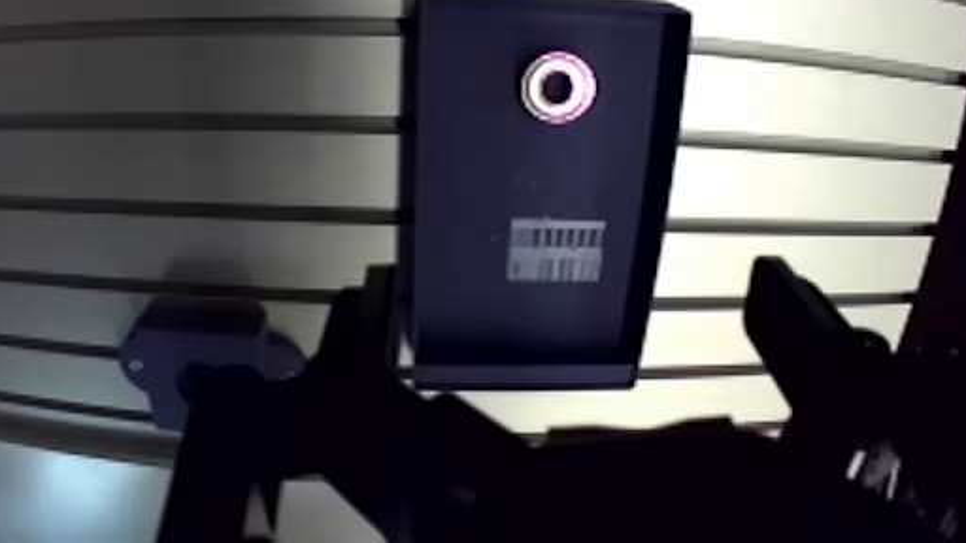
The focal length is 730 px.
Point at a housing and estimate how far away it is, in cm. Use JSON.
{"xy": [200, 351], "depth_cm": 38.2}
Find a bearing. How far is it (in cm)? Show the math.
Position in the image: (559, 85)
Endpoints: (523, 87), (597, 87)
Apparent size = 597 − 523 = 74 px
Actual size ≈ 3.5 cm
Distance = focal length × actual size / apparent size = 730 × 3.5 / 74 = 34.5 cm
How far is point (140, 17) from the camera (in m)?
0.336
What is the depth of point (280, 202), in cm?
37.5
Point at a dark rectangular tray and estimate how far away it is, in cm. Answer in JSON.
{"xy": [455, 195], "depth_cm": 36.9}
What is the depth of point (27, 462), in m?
0.432
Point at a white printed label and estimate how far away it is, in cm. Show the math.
Position in the image: (559, 249)
Endpoints: (508, 249), (602, 249)
Apparent size = 602 − 508 = 94 px
Actual size ≈ 5.1 cm
Distance = focal length × actual size / apparent size = 730 × 5.1 / 94 = 39.6 cm
